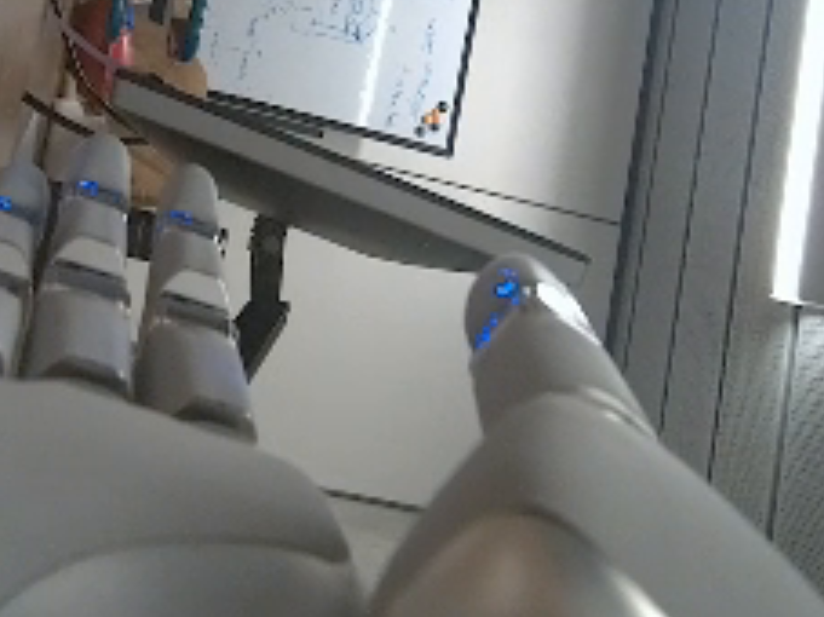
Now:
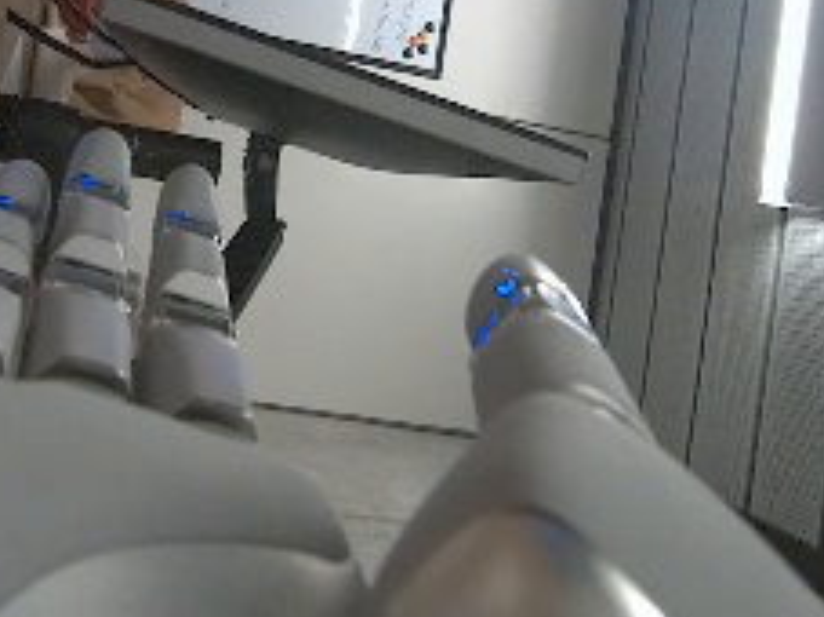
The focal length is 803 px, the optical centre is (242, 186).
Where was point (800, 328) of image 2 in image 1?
[813, 433]
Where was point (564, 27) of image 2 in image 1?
[577, 110]
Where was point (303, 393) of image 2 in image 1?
[304, 468]
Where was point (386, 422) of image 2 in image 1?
[386, 503]
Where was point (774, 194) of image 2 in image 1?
[786, 289]
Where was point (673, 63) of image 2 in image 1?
[685, 152]
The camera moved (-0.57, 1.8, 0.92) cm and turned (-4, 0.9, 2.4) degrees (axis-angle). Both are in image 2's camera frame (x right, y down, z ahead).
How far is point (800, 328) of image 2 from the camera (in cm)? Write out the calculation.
Same point in image 1: (813, 433)
Lens distortion: small, but non-square pixels can throw off triangulation
Depth by eye ~ 171.3 cm
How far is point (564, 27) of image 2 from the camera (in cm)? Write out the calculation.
Same point in image 1: (577, 110)
Lens distortion: small, but non-square pixels can throw off triangulation
Depth by eye ~ 244.4 cm
